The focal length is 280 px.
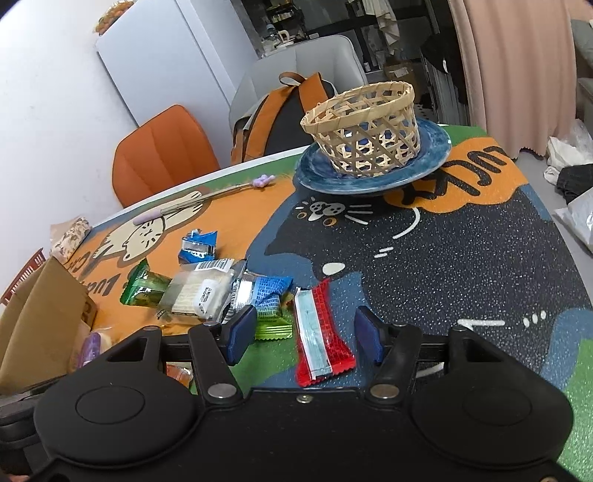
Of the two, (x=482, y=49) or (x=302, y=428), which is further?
(x=482, y=49)

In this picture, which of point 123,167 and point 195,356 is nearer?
point 195,356

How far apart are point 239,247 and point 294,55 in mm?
713

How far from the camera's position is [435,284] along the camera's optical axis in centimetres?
16.5

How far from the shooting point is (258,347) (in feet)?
0.59

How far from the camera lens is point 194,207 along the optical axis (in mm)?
399

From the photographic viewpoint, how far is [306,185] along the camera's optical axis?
9.82 inches

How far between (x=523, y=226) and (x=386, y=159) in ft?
0.43

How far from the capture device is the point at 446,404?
47 millimetres

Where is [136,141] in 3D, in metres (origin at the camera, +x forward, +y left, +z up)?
(0.973, 0.724, 0.445)

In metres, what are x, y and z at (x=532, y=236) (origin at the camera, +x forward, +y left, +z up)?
(0.153, -0.169, 0.006)

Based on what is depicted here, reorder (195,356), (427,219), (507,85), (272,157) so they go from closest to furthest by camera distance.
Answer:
(195,356)
(427,219)
(272,157)
(507,85)

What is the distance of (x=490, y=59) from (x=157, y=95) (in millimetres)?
1554

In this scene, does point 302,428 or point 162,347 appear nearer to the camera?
point 302,428

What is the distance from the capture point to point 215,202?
37.6 centimetres

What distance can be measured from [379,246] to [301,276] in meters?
0.07

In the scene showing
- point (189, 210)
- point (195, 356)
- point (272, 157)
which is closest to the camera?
point (195, 356)

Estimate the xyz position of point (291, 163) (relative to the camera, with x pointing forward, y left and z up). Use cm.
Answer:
(37.6, 1.8, 11.3)

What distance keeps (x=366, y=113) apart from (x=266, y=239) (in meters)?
0.15

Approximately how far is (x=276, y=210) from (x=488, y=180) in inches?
8.70

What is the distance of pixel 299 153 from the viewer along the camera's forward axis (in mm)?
396

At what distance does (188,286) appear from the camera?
214mm

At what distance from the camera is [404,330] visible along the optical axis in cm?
8.9
